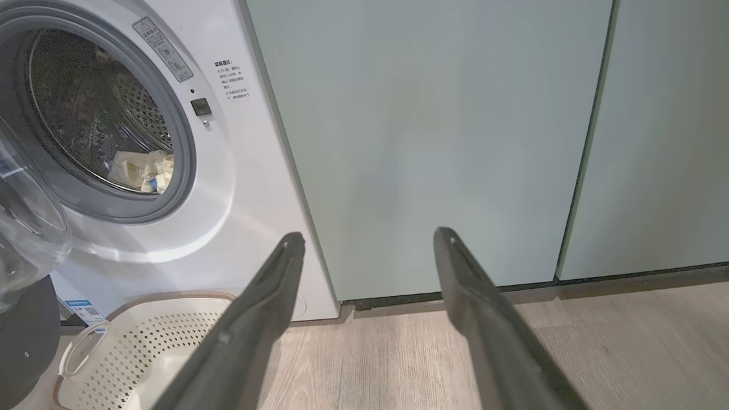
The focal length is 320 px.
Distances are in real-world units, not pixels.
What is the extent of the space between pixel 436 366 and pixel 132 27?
2.263 feet

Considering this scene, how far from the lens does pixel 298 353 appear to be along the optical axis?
638 mm

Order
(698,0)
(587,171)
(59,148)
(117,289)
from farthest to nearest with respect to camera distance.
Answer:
(117,289)
(59,148)
(587,171)
(698,0)

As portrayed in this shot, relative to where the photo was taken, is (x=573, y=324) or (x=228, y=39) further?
(x=573, y=324)

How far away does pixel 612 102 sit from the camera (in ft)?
1.320

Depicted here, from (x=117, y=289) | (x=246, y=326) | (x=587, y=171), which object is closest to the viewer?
(x=246, y=326)

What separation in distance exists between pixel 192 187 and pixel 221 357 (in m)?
0.514

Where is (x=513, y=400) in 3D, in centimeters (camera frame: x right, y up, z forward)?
(3.1, -4.0, 6.4)

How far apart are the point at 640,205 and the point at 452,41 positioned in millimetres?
411

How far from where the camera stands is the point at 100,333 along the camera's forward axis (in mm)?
586

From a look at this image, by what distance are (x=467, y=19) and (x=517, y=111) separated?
137 mm

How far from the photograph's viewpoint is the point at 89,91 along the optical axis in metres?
0.567

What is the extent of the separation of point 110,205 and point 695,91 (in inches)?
36.13

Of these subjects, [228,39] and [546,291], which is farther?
[546,291]

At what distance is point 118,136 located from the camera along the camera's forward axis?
0.598 m

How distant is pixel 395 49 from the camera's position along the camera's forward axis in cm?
37.2

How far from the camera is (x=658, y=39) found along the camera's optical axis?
35.8cm

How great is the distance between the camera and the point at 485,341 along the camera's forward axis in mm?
76

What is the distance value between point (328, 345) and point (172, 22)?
23.21 inches

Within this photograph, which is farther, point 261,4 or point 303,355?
point 303,355

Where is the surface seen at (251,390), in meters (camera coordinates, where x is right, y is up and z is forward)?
(-0.024, -0.040, 0.068)

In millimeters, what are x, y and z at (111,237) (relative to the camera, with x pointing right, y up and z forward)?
(-458, -59, 570)

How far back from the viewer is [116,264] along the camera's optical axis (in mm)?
589
